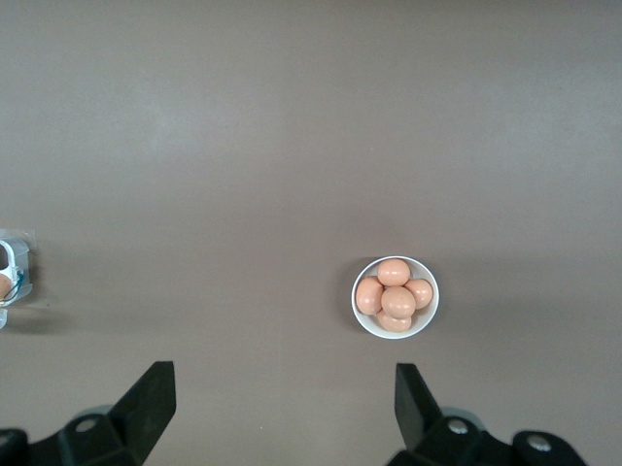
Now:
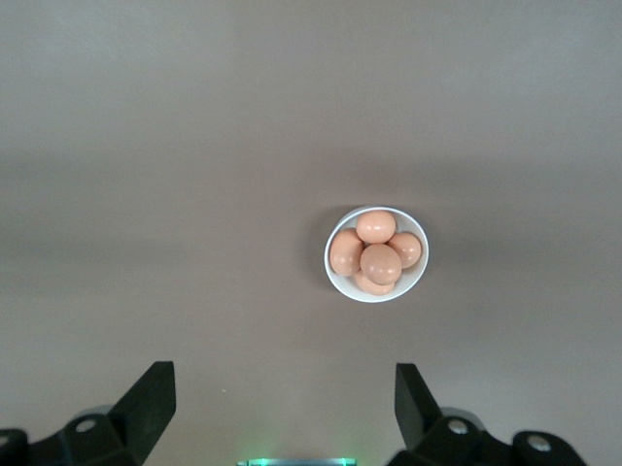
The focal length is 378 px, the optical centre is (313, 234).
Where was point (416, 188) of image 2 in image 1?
[426, 243]
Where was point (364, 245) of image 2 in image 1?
[384, 287]
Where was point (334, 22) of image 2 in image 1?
[358, 121]
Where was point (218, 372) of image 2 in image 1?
[256, 408]
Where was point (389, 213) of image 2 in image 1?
[404, 261]
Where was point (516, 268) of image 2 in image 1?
[520, 313]
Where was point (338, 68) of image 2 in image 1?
[361, 152]
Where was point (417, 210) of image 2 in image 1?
[428, 261]
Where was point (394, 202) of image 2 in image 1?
[409, 254]
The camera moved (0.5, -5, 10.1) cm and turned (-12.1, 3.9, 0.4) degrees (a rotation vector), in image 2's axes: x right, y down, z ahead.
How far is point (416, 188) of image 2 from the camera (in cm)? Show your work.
Same point in image 1: (426, 243)
Lens distortion: small
With the camera's turn undone = (426, 243) rotated by (12.1, -3.9, -0.4) degrees = (400, 162)
Disparity in y = 162 - 188 = -26 px
Pixels from centre = 162 - 234 = -72 px
Depth = (focal length * move down - pixels from centre * move ahead) / disparity = (378 * (-5) - (-72) * 10.1) / (-26) = (-1890 - (-727.2)) / (-26) = -1162.8 / (-26) = 44.7 cm
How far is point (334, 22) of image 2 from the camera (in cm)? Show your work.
Same point in image 1: (358, 121)
Lens distortion: small
With the camera's turn undone = (358, 121) rotated by (12.1, -3.9, -0.4) degrees = (334, 27)
Disparity in y = 27 - 22 = 5 px, too small to triangulate
Depth by eye ≈ 37.6 cm
